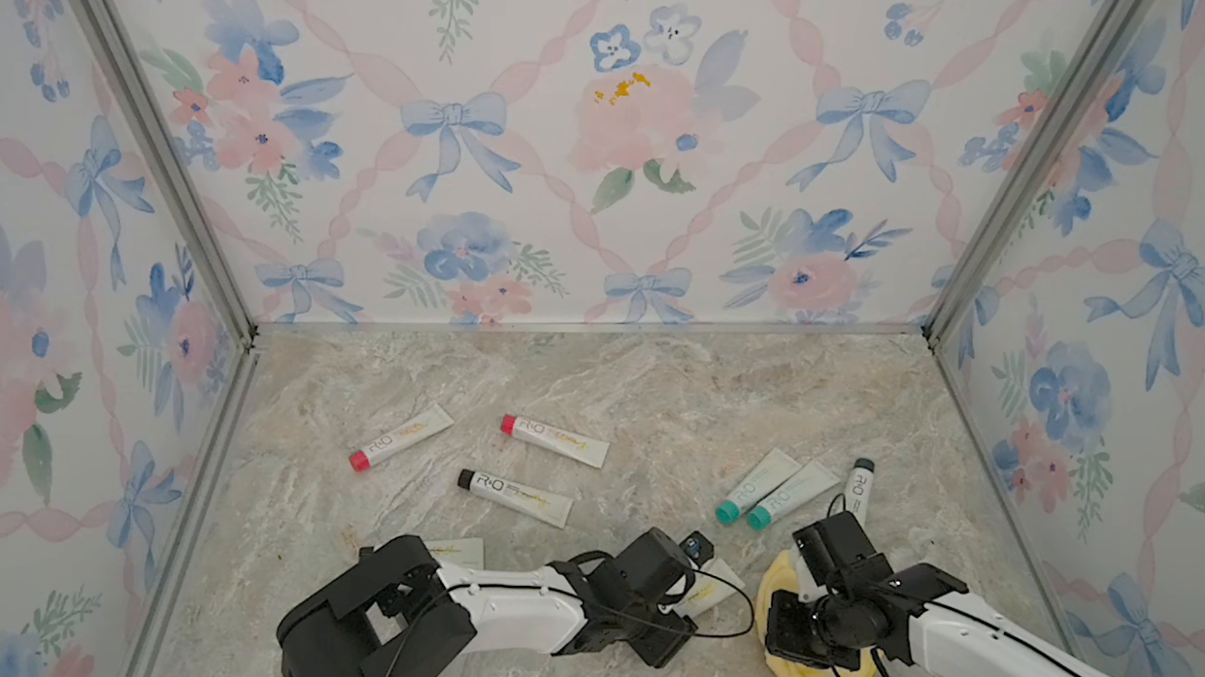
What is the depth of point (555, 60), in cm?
92.3
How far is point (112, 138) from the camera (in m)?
0.915
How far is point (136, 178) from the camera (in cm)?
96.8
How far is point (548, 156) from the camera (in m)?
1.026
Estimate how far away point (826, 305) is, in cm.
123.8
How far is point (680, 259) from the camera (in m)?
1.165
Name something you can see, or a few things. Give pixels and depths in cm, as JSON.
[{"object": "black cap toothpaste tube", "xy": [547, 506], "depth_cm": 102.0}]
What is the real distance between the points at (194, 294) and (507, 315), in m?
0.495
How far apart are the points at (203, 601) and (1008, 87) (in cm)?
123.2
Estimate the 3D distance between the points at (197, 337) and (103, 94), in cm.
37.1
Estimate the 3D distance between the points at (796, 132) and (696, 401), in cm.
41.0
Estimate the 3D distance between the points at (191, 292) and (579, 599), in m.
0.808
